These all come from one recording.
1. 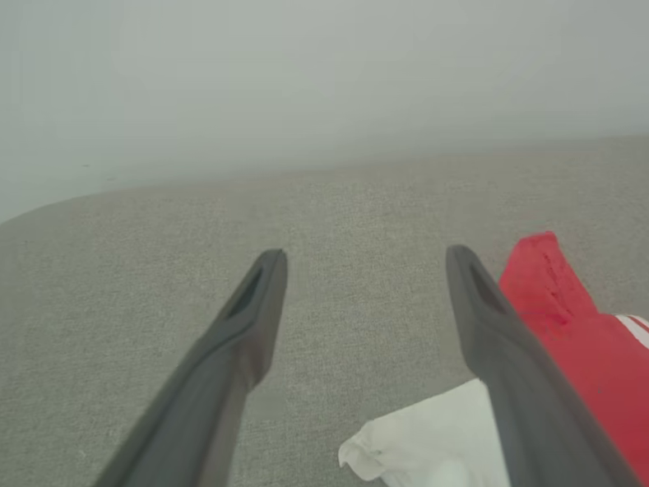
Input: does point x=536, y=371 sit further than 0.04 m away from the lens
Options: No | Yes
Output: Yes
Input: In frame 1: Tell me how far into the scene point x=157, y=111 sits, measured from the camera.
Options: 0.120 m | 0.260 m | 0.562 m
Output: 0.562 m
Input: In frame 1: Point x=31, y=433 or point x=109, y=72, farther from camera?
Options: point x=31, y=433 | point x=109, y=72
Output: point x=109, y=72
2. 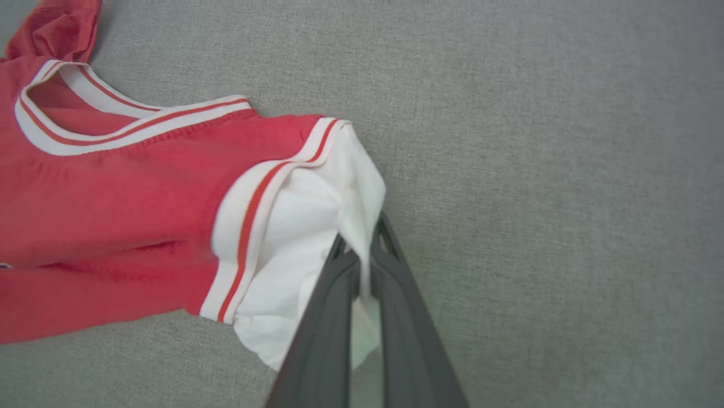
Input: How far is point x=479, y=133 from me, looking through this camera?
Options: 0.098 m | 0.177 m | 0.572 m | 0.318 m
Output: 0.177 m
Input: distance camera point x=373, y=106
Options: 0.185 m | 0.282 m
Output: 0.185 m
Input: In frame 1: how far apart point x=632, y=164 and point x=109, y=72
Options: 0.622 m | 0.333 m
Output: 0.622 m
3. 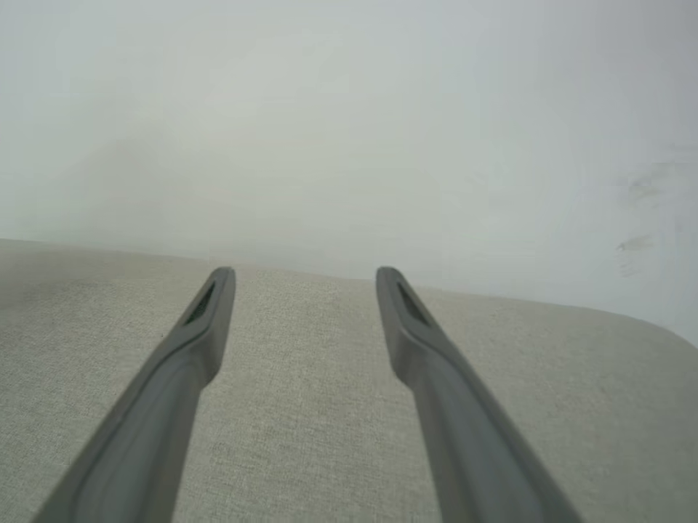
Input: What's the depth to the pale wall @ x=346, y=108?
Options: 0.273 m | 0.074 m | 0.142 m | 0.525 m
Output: 0.525 m
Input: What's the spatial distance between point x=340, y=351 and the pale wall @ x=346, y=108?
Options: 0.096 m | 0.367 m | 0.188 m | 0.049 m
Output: 0.367 m
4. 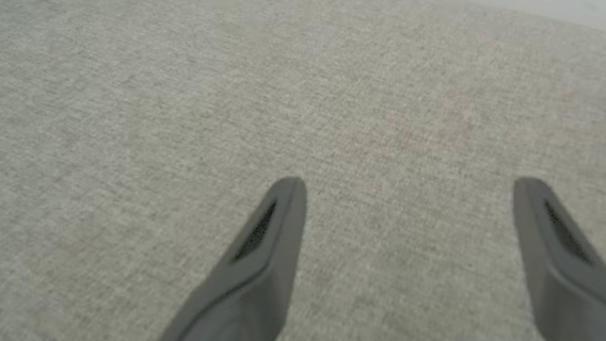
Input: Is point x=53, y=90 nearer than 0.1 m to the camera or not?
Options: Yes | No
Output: No
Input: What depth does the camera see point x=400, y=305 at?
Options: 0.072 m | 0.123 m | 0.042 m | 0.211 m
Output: 0.123 m
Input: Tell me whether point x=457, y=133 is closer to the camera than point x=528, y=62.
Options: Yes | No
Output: Yes
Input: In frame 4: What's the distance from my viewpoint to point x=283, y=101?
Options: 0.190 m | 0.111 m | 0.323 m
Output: 0.190 m
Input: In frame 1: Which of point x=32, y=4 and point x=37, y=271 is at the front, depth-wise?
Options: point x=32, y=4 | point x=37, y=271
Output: point x=37, y=271
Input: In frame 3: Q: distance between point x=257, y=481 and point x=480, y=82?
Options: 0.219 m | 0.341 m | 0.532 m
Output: 0.532 m
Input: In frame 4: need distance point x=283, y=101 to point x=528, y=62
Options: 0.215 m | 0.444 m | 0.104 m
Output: 0.104 m
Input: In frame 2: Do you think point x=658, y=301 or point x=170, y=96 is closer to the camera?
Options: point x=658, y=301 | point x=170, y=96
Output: point x=658, y=301
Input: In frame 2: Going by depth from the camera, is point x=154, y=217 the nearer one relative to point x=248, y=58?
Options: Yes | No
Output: Yes
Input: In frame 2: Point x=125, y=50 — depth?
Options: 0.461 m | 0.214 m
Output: 0.214 m
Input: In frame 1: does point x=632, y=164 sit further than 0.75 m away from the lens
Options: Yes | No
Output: No
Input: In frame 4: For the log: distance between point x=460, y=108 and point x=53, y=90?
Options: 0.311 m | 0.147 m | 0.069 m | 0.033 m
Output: 0.147 m
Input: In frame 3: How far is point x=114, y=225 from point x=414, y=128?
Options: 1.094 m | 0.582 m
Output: 0.582 m
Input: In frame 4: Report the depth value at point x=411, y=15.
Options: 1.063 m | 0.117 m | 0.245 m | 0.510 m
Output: 0.245 m
